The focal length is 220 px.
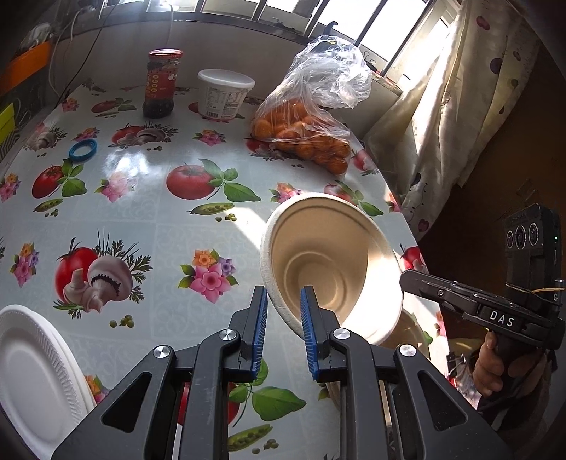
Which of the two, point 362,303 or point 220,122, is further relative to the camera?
point 220,122

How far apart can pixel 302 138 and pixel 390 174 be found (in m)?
0.46

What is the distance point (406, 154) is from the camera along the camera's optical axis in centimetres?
55.3

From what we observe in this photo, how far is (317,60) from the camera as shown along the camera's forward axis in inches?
10.83

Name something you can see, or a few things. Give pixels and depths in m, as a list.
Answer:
- desk (142, 219): 0.211 m

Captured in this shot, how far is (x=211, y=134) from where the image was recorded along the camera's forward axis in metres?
0.35

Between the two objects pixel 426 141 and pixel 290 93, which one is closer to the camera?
pixel 290 93

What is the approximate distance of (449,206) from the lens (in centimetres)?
75.9

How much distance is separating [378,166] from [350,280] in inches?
25.07

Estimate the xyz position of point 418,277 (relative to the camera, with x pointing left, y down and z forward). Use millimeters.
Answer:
(-115, 34, 154)

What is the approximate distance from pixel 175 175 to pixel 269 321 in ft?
0.73

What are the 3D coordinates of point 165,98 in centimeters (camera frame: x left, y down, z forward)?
(21.6, -26.0, 30.2)

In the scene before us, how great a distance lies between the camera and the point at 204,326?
180 millimetres

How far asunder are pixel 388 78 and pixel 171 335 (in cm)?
90.2

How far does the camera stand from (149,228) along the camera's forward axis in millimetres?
209

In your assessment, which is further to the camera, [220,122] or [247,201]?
[220,122]

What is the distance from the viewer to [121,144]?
0.26 metres

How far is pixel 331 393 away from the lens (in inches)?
6.92
